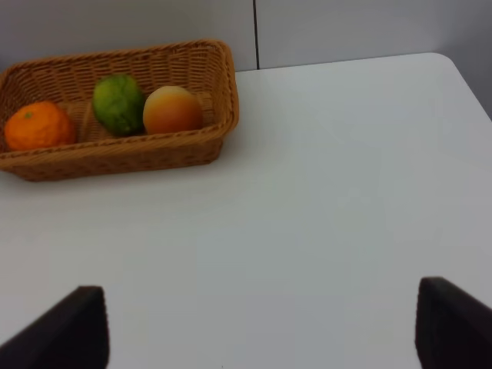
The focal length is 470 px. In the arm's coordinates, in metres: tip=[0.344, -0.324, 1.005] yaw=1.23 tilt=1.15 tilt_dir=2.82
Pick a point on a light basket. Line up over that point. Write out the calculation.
Light basket: pixel (114, 157)
Going straight down, the gripper lands: below the image
Offset right in the image ≈ -0.144 m
Offset up in the image ≈ 0.317 m
Image right, in the arm's axes = (cos(yaw), sin(yaw)) = (cos(1.23), sin(1.23)) = (0.334, 0.942)
Image up, in the arm's axes = (-sin(yaw), cos(yaw)) = (-0.942, 0.334)
Move = offset right * image right + offset up * image up = -0.144 * (0.334, 0.942) + 0.317 * (-0.942, 0.334) = (-0.347, -0.030) m
New position = tip + move = (0.344, -0.324) + (-0.347, -0.030) = (-0.003, -0.354) m
Distance to move = sqrt((-0.347)^2 + (-0.030)^2) = 0.348 m
Already lined up (within 0.02 m)? 0.348 >= 0.02, so no
